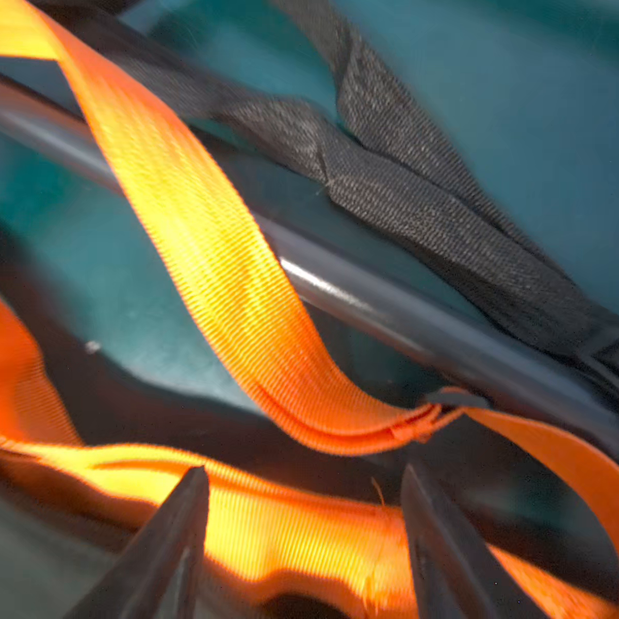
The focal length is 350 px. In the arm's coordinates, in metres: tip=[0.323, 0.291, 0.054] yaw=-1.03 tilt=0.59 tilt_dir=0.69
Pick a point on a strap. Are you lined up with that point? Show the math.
Strap: pixel (290, 540)
Where the gripper would land: (317, 454)
Offset right in the image ≈ -0.008 m
Offset up in the image ≈ -0.017 m
Image right, in the arm's axes = (cos(yaw), sin(yaw)) = (cos(-1.03), sin(-1.03)) = (0.515, -0.857)
Image up, in the arm's axes = (-sin(yaw), cos(yaw)) = (0.857, 0.515)
Move = offset right × image right + offset up × image up = -0.008 × (0.515, -0.857) + (-0.017) × (0.857, 0.515) = (-0.019, -0.002) m
New position = tip + move = (0.323, 0.291) + (-0.019, -0.002) = (0.304, 0.289) m
Distance to move = √((-0.019)² + (-0.002)²) = 0.019 m
Lined up (within 0.02 m)? 0.019 < 0.02, so yes
